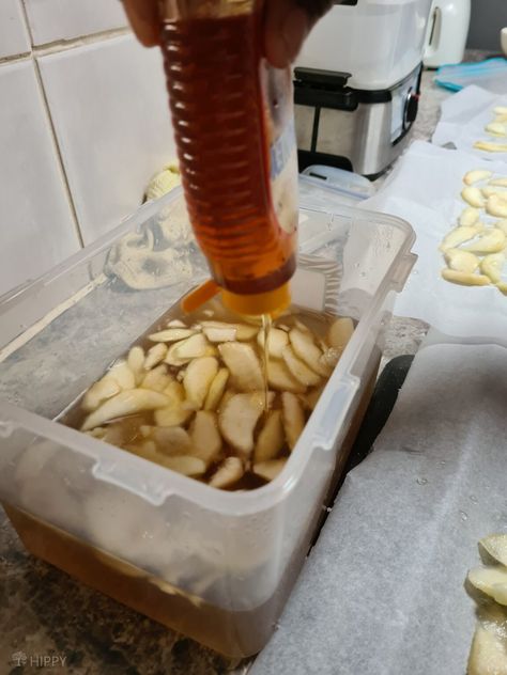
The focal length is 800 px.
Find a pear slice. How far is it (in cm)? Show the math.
Pixel: (125, 406)
Endpoints: (82, 424), (164, 394)
Apparent size = sqrt((164 - 82)**2 + (424 - 394)**2) = 87 px
True size ~ 6.2 cm
Depth = focal length * true size / apparent size = 800 * 6.2 / 87 = 57.0 cm
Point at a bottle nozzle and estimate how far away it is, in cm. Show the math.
Pixel: (259, 301)
Endpoints: (224, 303), (290, 299)
Apparent size = sqrt((290 - 224)**2 + (303 - 299)**2) = 66 px
True size ~ 3.7 cm
Depth = focal length * true size / apparent size = 800 * 3.7 / 66 = 44.8 cm
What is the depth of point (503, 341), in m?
0.658
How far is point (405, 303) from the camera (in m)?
0.728
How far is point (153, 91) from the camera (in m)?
0.733
